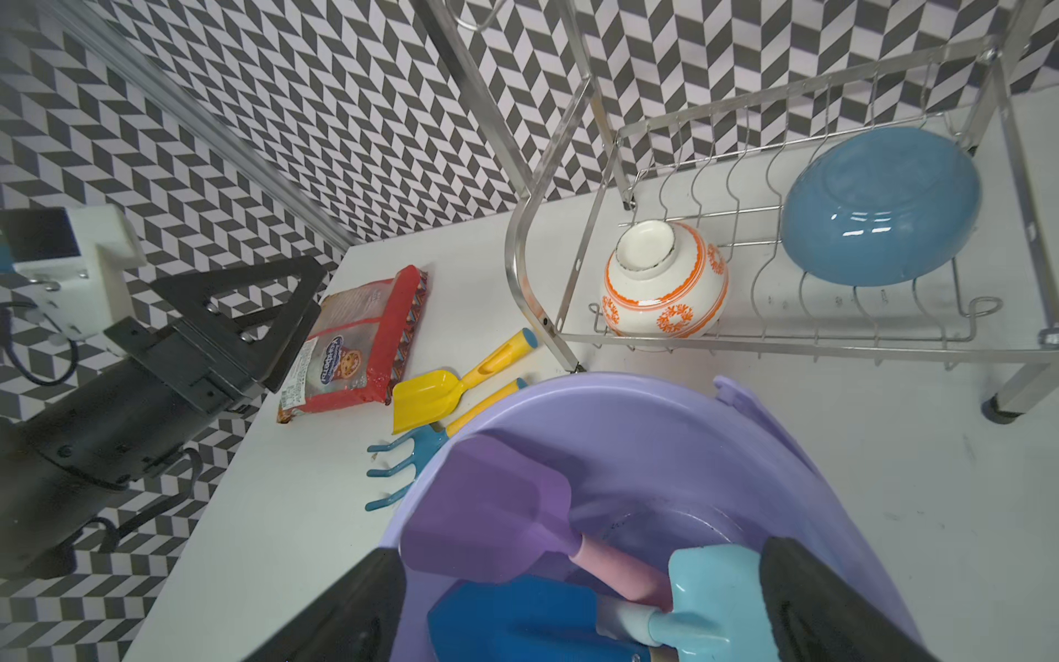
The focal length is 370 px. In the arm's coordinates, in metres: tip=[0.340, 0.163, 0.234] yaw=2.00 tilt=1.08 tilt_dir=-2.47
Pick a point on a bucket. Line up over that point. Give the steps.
Bucket: at (802, 458)
Spot straight below the gripper: (670, 584)
Offset right in the picture ≈ 0.068 m
Offset up in the picture ≈ 0.031 m
Picture right, in the arm's axes = (cos(yaw), sin(yaw)) = (cos(2.00), sin(2.00)) = (-0.416, 0.909)
Picture up, in the arm's axes = (-sin(yaw), cos(yaw)) = (-0.909, -0.416)
Move = offset right * picture right + offset up * picture up = 0.068 * (-0.416, 0.909) + 0.031 * (-0.909, -0.416) = (-0.056, 0.049) m
New position = tip + move = (0.340, 0.163) + (-0.056, 0.049) = (0.284, 0.212) m
Length of the move = sqrt((-0.056)^2 + 0.049^2) = 0.074 m
Lined up before the move (within 0.02 m)? 0.074 >= 0.02, so no
